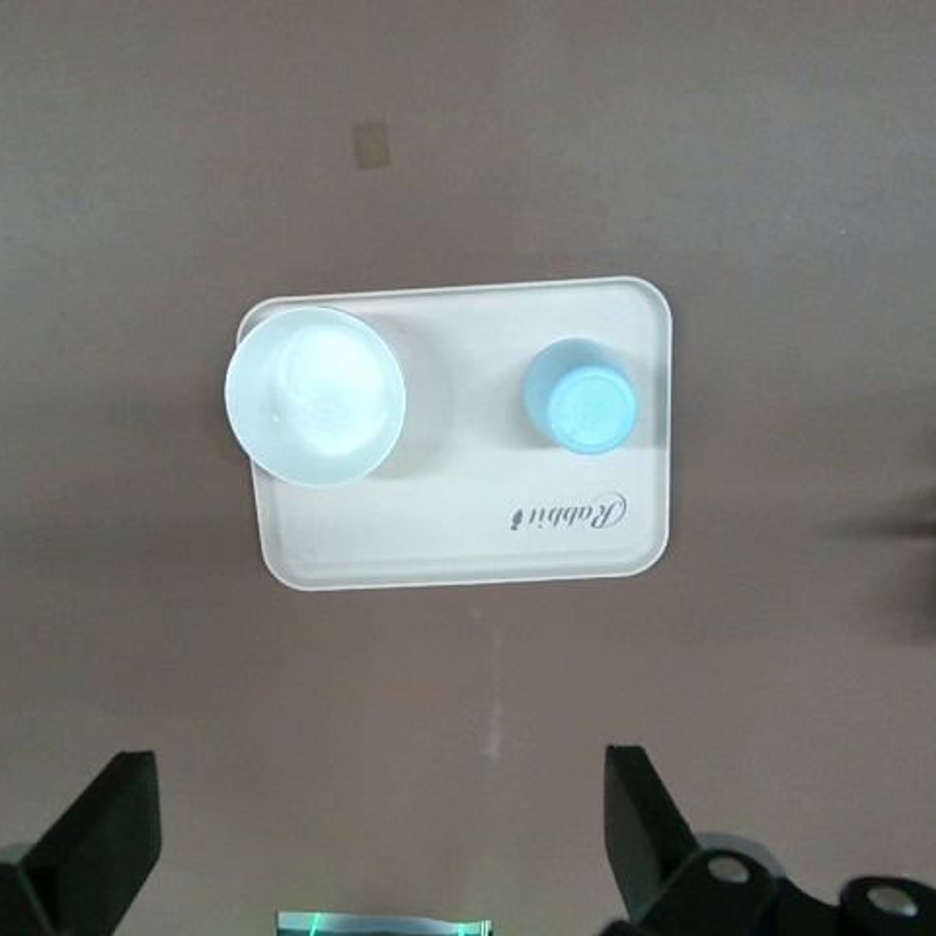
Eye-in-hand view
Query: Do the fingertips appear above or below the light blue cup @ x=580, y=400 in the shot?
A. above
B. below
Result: B
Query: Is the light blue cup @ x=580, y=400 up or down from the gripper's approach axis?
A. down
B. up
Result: B
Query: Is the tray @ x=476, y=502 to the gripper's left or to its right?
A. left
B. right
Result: B
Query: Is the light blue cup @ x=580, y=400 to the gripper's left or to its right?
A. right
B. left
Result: A
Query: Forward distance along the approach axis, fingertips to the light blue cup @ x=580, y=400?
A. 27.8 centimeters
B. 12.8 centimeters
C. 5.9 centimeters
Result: A
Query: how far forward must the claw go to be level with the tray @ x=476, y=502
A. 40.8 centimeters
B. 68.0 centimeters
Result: A
